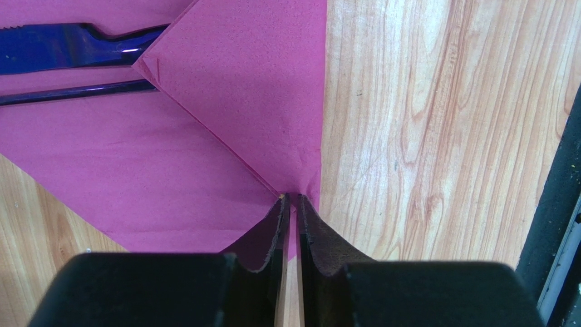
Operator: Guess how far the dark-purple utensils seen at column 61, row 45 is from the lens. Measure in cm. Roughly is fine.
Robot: 13cm
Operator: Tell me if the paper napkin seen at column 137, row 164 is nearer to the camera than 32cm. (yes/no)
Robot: Yes
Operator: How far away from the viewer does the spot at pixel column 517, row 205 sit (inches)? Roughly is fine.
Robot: 6in
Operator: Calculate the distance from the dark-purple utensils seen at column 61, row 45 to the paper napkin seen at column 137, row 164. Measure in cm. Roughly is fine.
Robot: 6cm
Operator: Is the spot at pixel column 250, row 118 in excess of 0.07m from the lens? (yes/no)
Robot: Yes
